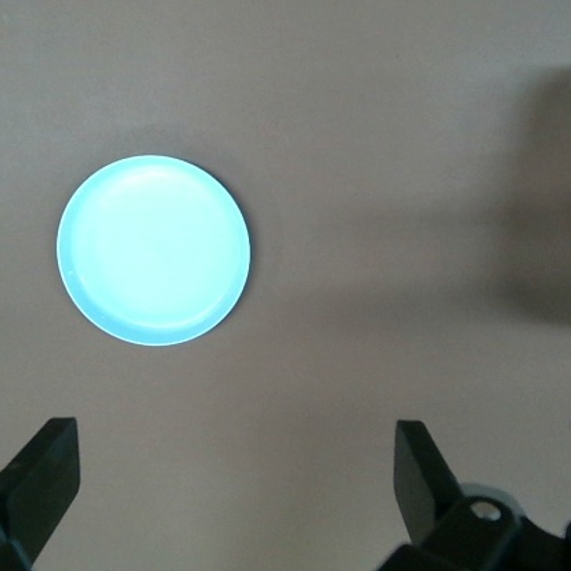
From the hand's current position, the empty light-blue plate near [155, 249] is to the left.
Only counting the approach direction, the empty light-blue plate is forward of the fingertip plane by 37 centimeters.
